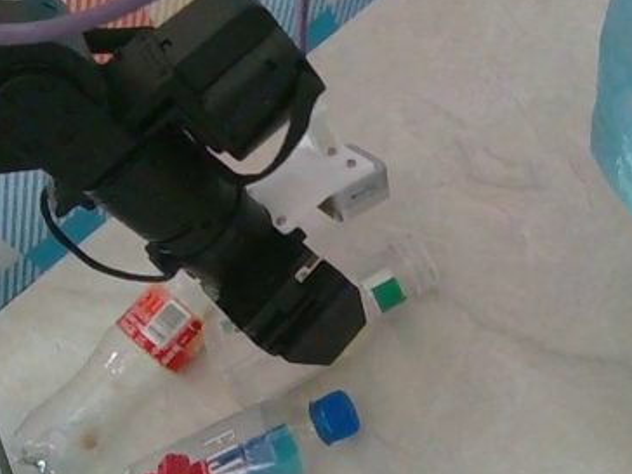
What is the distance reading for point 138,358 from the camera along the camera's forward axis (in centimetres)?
52.0

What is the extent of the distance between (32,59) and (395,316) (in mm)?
309

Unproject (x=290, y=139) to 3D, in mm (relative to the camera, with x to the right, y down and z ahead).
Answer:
(-12, -49, 348)

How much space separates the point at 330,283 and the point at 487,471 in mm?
153

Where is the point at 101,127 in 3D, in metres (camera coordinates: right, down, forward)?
(-0.091, -0.046, 0.300)

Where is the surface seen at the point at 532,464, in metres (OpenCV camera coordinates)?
(0.131, 0.138, 0.399)

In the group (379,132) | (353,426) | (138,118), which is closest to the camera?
(138,118)

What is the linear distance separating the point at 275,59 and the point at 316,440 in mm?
269

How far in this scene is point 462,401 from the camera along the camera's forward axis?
44.0 cm

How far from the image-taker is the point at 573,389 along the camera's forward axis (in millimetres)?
415

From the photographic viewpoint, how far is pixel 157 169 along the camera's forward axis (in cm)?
32.7

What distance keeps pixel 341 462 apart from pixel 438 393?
0.263 ft

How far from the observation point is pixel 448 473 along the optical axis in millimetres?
417

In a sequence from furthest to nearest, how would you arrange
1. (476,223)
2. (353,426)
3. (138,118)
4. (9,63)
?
(476,223)
(353,426)
(138,118)
(9,63)

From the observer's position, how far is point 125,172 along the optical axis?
32.1cm

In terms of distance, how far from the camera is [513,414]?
42.2cm

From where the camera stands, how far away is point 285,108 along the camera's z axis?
331mm

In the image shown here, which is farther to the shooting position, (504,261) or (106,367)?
(106,367)

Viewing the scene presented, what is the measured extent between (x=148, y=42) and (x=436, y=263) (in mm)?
282

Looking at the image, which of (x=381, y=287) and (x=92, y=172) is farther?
(x=381, y=287)

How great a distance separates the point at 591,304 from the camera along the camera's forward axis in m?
0.442

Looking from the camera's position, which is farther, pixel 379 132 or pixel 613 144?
pixel 379 132

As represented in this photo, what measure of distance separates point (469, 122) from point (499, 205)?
9.7cm
